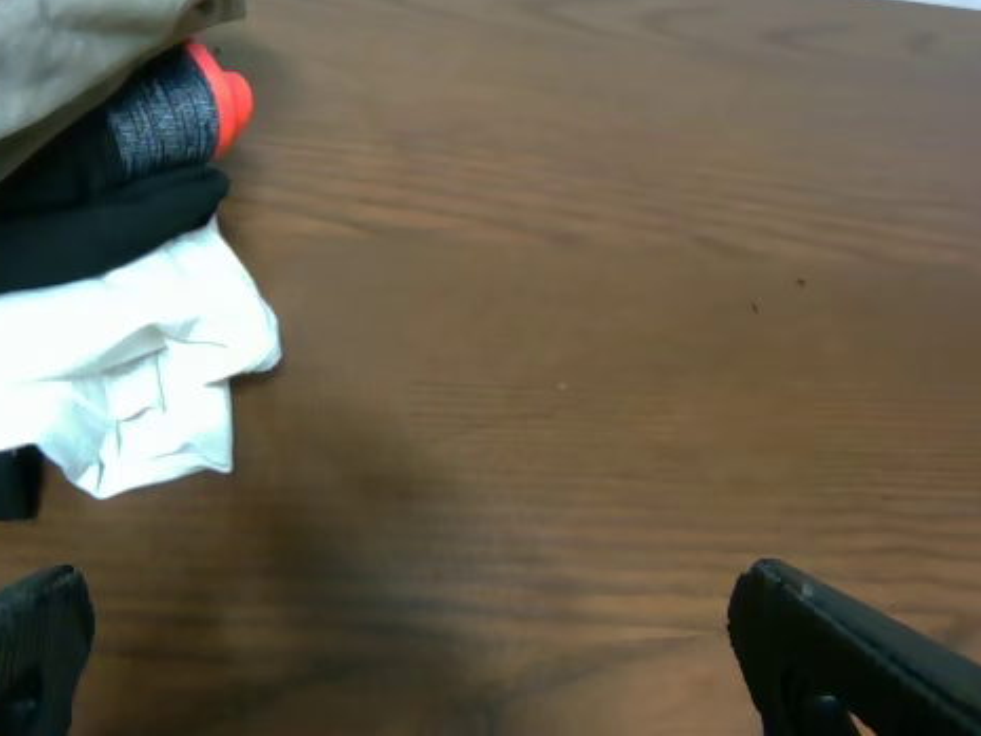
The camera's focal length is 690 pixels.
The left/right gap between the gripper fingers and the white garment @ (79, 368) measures 9.4cm to the left.
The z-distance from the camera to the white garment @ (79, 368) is 19.3cm.
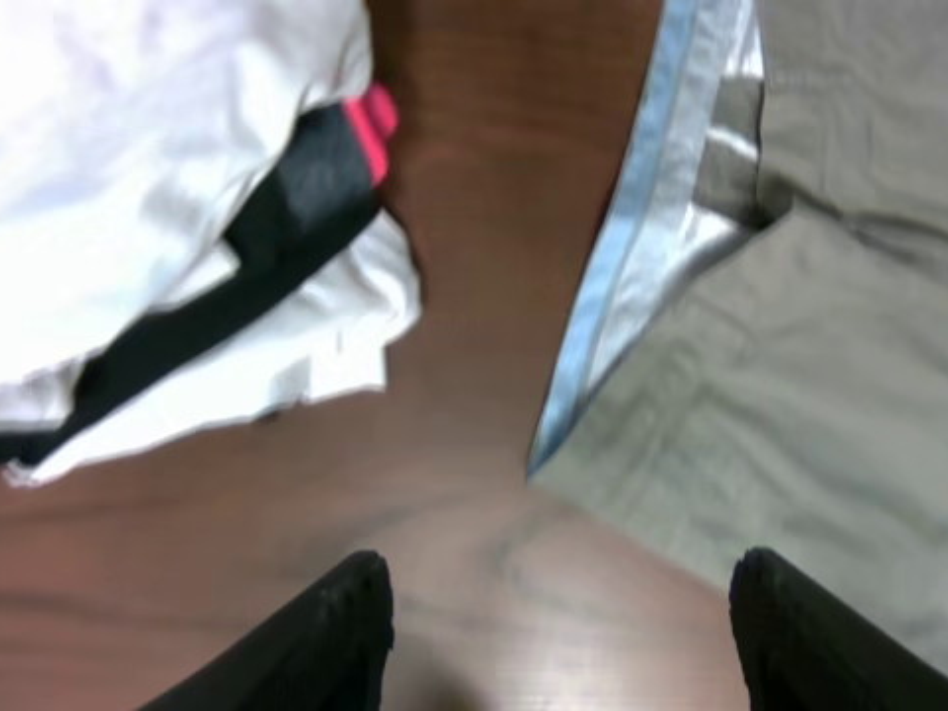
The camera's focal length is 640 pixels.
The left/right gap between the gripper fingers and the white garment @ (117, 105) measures 14.8cm to the left.
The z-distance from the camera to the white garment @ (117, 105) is 21.1cm.
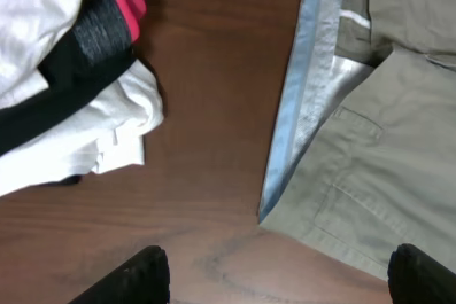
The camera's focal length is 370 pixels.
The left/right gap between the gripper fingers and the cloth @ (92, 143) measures 15.3cm to the left.
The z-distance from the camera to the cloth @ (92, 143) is 30.0cm.
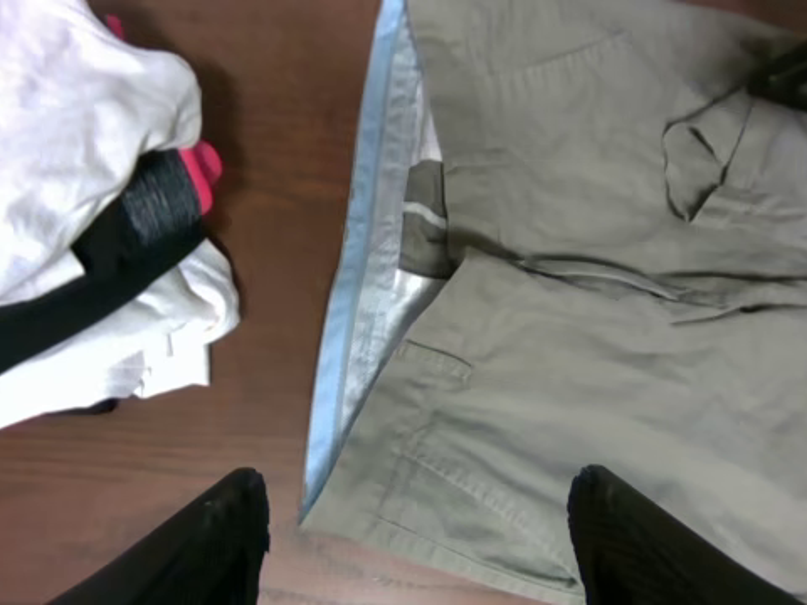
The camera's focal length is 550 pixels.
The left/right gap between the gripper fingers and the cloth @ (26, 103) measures 18.3cm to the left.
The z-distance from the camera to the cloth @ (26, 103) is 25.0cm.
